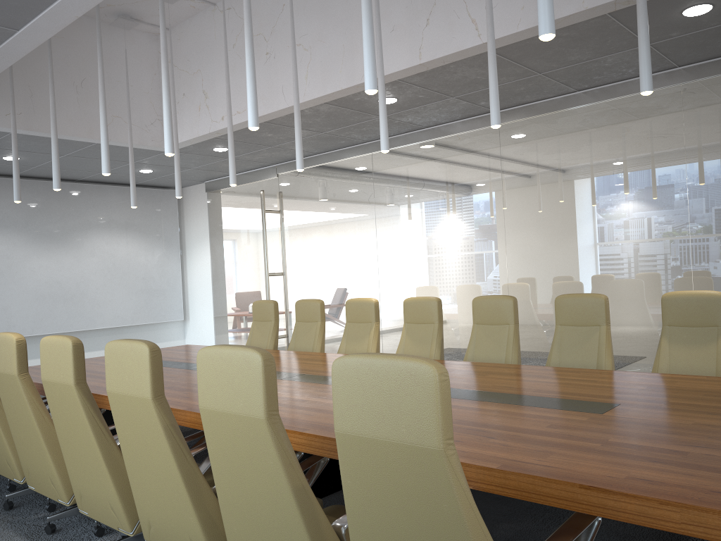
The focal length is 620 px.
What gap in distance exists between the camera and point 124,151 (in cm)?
852

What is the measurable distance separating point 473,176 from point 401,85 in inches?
75.7

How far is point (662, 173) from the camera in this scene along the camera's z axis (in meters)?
6.25

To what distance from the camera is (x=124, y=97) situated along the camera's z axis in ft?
26.1

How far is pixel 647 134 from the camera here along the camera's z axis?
6.33m

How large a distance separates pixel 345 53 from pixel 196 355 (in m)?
3.46

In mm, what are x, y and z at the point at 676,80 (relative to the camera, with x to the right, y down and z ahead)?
(3092, -1858, 6113)

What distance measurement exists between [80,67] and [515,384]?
21.3 ft

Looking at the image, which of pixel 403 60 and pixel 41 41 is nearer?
pixel 41 41

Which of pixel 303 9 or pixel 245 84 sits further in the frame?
pixel 245 84

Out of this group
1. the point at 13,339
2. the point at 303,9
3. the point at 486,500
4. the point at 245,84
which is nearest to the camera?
the point at 13,339

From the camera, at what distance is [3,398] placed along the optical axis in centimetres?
421

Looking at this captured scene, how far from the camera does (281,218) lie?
10.1 metres

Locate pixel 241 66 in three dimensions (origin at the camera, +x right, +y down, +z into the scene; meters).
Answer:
(-1.37, -2.35, 7.19)

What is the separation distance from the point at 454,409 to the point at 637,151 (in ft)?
14.1

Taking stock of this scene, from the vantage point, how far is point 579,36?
5.10 m

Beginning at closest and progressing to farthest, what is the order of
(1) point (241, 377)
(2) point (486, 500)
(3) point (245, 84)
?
1. (1) point (241, 377)
2. (2) point (486, 500)
3. (3) point (245, 84)

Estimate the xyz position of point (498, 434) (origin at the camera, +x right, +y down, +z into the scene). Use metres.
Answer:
(0.63, 0.75, 2.84)

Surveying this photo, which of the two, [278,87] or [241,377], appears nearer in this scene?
[241,377]

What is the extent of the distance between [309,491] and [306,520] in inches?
4.2

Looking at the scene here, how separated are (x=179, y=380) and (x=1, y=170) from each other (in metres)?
6.29

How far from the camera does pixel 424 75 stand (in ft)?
19.4

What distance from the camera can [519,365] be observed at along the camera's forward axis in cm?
476
